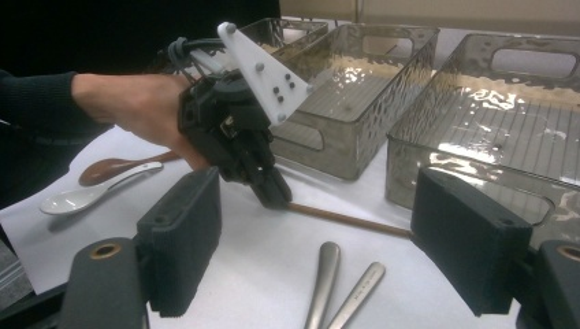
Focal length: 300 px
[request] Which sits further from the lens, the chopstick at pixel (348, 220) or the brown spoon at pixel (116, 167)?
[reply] The brown spoon
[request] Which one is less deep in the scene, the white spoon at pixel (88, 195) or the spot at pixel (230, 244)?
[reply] The spot at pixel (230, 244)
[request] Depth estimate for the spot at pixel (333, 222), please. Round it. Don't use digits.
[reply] Twenty-eight centimetres
